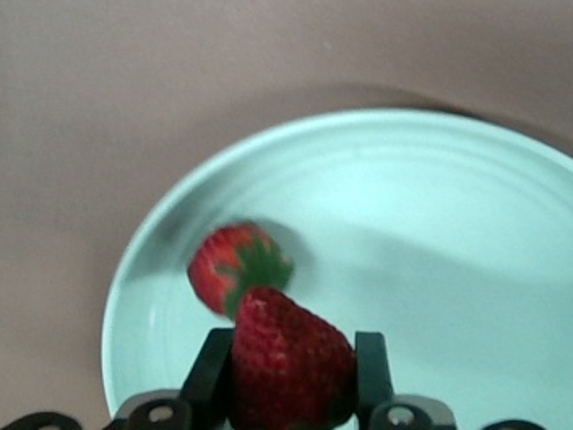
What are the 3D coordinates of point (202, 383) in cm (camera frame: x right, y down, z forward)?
(-1.7, 3.5, 13.8)

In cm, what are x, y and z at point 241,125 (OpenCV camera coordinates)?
(-1.5, -3.0, 21.1)

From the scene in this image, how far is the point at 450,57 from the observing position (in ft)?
0.617

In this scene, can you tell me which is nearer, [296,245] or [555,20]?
[555,20]

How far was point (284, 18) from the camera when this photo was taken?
19.4cm

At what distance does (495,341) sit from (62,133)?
168 mm

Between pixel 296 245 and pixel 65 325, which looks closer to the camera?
pixel 296 245

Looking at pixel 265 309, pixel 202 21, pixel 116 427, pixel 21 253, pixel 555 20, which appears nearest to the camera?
pixel 116 427

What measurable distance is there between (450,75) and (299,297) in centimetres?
9.3

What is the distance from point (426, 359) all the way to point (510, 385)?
31 millimetres

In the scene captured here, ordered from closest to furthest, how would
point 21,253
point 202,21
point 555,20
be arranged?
point 555,20 < point 202,21 < point 21,253

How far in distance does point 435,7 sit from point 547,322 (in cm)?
11.1

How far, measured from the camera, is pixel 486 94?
0.624ft

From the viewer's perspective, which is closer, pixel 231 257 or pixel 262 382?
pixel 262 382

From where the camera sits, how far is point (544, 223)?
0.636 feet

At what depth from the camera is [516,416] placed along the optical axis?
22.4cm

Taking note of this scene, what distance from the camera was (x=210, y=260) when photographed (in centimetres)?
20.0

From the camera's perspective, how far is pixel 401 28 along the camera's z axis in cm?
18.8

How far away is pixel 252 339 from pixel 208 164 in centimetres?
6.4

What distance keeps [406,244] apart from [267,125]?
0.061 metres

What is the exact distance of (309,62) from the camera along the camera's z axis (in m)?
0.198

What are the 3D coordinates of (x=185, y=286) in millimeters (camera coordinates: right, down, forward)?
(-34, 24, 223)

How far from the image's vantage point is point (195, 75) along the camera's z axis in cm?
20.8
